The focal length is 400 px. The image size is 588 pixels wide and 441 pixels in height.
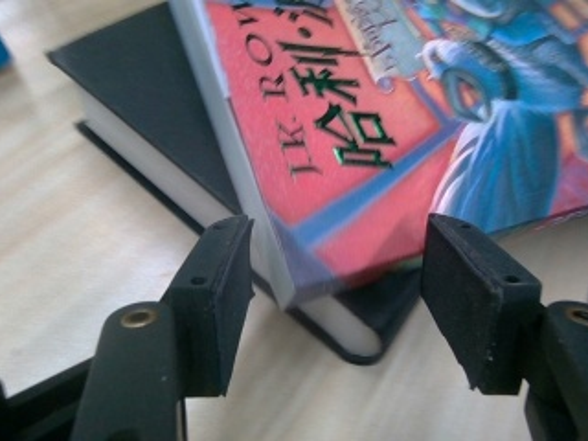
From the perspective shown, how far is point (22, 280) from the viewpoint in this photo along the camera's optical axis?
137 millimetres

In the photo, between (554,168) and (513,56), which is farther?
(513,56)

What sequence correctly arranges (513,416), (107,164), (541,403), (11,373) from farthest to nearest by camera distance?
(107,164), (513,416), (11,373), (541,403)

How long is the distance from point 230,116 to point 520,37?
14.3cm

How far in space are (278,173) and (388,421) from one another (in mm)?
97

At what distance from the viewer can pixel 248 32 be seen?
11.6 centimetres

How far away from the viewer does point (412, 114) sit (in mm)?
121

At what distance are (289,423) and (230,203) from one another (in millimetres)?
75

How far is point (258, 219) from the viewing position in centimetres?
9.6

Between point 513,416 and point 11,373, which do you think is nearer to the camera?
point 11,373

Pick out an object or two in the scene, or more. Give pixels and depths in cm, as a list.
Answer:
- black book (158,111): 13.5 cm

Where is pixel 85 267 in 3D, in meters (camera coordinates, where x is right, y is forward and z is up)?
(-0.075, 0.144, -0.017)

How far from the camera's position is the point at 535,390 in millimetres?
66

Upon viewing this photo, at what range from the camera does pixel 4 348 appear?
12.6cm

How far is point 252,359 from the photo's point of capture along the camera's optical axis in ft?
0.453

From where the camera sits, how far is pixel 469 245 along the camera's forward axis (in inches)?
3.04

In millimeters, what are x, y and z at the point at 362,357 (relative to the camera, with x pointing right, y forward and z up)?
(24, 139, -48)

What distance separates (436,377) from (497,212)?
0.072m
